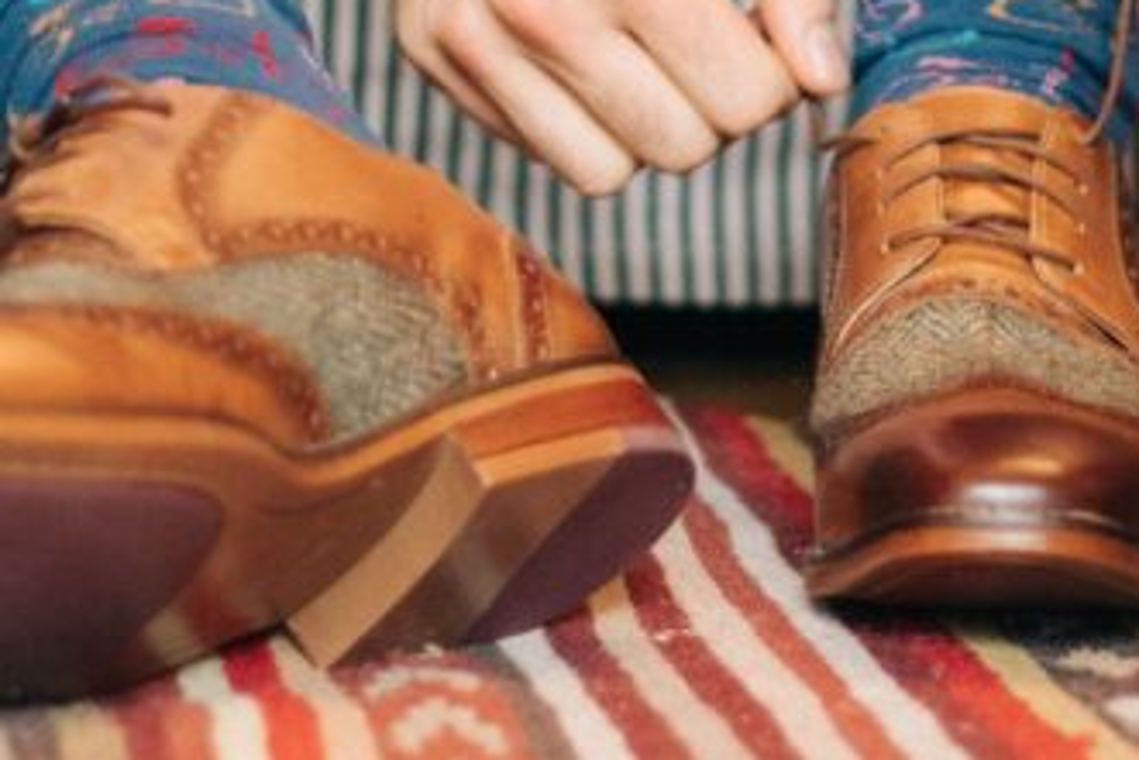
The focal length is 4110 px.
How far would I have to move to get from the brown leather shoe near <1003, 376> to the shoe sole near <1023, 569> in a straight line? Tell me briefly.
About 53 mm.
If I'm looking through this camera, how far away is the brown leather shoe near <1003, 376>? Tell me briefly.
Depth: 1067 mm.
